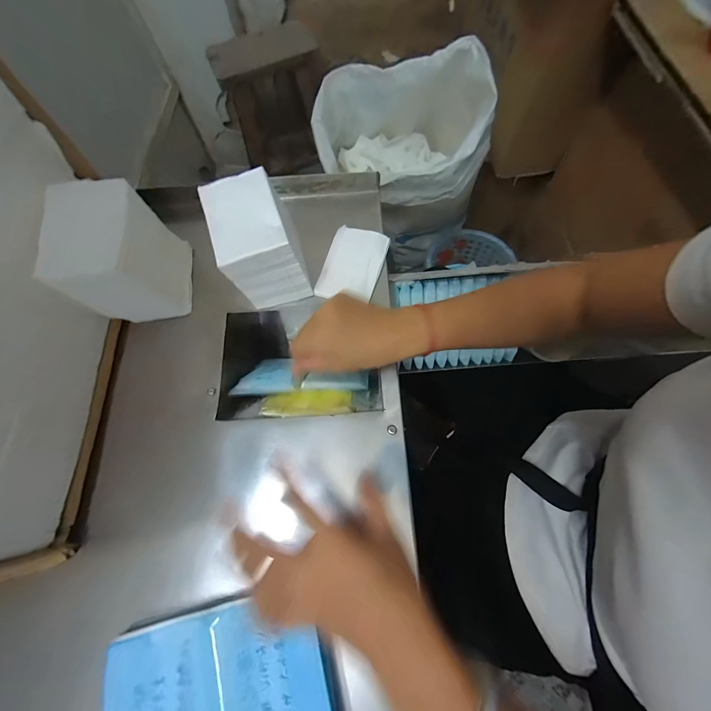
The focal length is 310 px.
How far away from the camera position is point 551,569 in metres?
0.309

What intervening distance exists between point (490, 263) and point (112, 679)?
1.135m

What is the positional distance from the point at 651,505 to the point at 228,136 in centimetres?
173.2

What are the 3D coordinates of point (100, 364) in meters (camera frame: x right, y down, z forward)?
(-0.282, 0.010, 0.343)

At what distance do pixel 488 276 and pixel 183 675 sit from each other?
1.597 ft

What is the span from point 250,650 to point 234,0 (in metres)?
1.654

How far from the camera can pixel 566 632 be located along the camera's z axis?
0.981 feet

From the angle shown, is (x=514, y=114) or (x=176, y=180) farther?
(x=176, y=180)

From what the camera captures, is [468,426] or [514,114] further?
[514,114]

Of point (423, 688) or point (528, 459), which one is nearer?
point (423, 688)

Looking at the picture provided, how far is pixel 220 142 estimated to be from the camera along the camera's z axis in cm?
136.7

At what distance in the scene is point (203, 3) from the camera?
102.0 cm

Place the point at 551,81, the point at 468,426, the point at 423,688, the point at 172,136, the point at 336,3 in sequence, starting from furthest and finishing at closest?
the point at 172,136
the point at 336,3
the point at 551,81
the point at 468,426
the point at 423,688

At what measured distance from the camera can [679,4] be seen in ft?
1.572

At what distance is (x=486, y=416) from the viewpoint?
65.9 centimetres

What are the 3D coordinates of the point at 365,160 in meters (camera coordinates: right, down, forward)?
(0.027, -0.518, 0.820)

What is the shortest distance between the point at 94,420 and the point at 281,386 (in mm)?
200

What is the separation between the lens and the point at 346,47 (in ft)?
3.930

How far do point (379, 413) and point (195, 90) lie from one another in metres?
1.522

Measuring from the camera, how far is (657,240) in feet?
3.615

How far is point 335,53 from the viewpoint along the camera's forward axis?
120.5 centimetres

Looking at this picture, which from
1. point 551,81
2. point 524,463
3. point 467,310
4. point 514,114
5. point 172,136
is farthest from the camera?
point 172,136

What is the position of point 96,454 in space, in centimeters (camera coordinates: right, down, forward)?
(-27.5, 10.5, 32.9)
